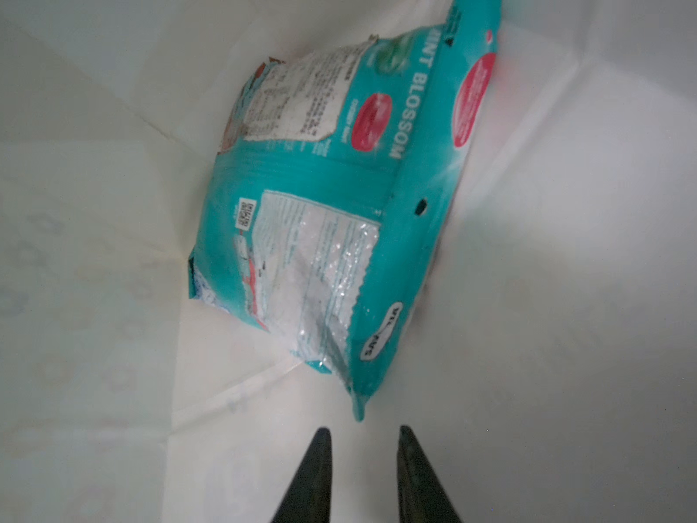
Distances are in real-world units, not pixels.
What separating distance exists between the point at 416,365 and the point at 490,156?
3.27 inches

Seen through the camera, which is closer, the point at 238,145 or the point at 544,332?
the point at 544,332

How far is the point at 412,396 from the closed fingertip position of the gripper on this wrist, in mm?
38

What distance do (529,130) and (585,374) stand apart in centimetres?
8.1

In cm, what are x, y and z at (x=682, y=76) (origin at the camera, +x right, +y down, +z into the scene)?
(9.4, -4.9, 8.1)

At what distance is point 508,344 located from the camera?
0.345ft

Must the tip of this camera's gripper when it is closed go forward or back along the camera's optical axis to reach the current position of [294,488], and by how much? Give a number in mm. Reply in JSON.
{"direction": "back", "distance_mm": 25}

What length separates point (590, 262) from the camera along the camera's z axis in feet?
0.31

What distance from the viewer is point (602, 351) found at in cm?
9.1

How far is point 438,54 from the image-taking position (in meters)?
0.09

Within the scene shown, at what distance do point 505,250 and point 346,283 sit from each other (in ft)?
0.20

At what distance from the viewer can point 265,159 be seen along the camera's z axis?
0.392 ft

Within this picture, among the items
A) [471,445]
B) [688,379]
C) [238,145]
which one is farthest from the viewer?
[238,145]

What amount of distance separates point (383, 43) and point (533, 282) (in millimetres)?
95

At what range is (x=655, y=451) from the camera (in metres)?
0.08

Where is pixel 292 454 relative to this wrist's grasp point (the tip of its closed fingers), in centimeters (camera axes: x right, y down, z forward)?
(-3.0, 3.7, 5.4)

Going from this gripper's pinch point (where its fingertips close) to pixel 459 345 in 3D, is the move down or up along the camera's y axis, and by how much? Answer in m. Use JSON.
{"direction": "up", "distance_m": 0.023}

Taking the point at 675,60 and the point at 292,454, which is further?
the point at 292,454

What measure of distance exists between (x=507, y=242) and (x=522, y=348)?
0.04 m

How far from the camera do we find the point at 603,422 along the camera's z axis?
0.292 feet

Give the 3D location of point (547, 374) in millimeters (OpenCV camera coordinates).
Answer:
(69, 37, 98)

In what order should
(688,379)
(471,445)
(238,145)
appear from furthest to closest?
1. (238,145)
2. (471,445)
3. (688,379)

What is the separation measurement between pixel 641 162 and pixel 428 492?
10.5cm

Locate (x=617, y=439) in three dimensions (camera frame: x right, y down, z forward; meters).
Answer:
(0.084, 0.052, 0.087)

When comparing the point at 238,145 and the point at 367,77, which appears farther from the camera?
the point at 238,145

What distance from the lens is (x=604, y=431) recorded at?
8.9cm

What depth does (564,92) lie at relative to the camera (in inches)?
3.89
